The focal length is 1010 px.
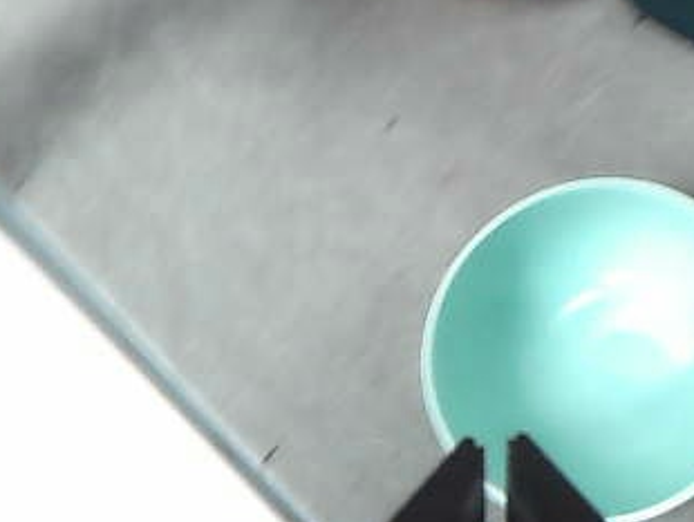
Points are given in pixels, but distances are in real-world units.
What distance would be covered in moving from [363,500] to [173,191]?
0.619ft

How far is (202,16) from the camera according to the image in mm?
546

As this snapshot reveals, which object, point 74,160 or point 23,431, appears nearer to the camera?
point 23,431

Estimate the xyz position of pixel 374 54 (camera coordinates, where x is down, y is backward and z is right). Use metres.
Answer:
(-0.100, -0.487, 0.013)

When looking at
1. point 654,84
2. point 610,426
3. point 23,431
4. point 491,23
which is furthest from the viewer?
point 23,431

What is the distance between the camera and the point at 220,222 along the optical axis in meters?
0.493

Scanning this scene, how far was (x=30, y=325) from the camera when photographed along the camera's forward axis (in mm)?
520

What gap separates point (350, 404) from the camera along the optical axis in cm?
42.9

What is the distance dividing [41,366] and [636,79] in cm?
30.8

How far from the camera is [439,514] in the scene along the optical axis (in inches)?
3.95

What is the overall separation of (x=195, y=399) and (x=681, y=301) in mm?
219

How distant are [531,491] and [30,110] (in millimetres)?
522

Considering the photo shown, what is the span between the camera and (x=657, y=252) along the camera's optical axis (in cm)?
36.8

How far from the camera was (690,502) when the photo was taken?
353 millimetres

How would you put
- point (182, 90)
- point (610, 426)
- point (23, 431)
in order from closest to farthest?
point (610, 426) → point (23, 431) → point (182, 90)

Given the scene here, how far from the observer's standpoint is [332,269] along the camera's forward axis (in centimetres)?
45.5

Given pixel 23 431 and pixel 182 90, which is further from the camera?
pixel 182 90

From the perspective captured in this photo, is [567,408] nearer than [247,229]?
Yes

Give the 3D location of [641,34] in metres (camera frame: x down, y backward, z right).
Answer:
(-0.099, -0.424, 0.127)

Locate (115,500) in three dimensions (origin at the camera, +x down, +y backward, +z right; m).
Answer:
(0.104, -0.462, -0.099)

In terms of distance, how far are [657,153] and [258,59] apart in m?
0.215

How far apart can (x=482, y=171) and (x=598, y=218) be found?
84mm

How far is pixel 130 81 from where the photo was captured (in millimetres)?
553
